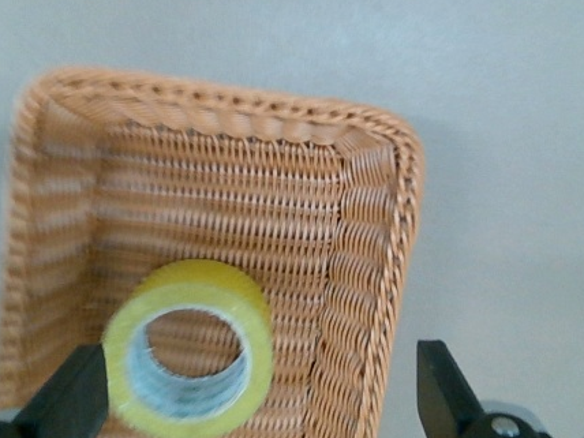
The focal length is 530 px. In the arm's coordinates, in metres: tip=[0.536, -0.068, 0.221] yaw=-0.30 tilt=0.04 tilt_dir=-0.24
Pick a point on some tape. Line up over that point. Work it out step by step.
Tape: pixel (176, 408)
Where the gripper would land: (267, 210)
Error right in the picture: about -0.063 m
Error up in the picture: about -0.126 m
Picture right, in the arm's axes = (cos(yaw), sin(yaw)) = (cos(-0.30), sin(-0.30)) = (0.955, -0.296)
Picture up, in the arm's axes = (-sin(yaw), cos(yaw)) = (0.296, 0.955)
Move = error right * picture right + error up * picture up = -0.063 * (0.955, -0.296) + (-0.126) * (0.296, 0.955) = (-0.097, -0.102) m
Goal = tip + move = (0.536, -0.068) + (-0.097, -0.102) = (0.439, -0.170) m
Distance to move = sqrt((-0.097)^2 + (-0.102)^2) = 0.141 m
Lined up to begin with (within 0.02 m)? 0.141 >= 0.02, so no
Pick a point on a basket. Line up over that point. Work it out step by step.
Basket: pixel (143, 171)
Where the gripper would land: (267, 210)
Error right in the picture: about -0.084 m
Error up in the picture: about 0.029 m
Picture right, in the arm's axes = (cos(yaw), sin(yaw)) = (cos(-0.30), sin(-0.30)) = (0.955, -0.296)
Picture up, in the arm's axes = (-sin(yaw), cos(yaw)) = (0.296, 0.955)
Move = error right * picture right + error up * picture up = -0.084 * (0.955, -0.296) + 0.029 * (0.296, 0.955) = (-0.072, 0.053) m
Goal = tip + move = (0.536, -0.068) + (-0.072, 0.053) = (0.464, -0.015) m
Distance to move = sqrt((-0.072)^2 + 0.053^2) = 0.089 m
Lined up to begin with (within 0.02 m)? 0.089 >= 0.02, so no
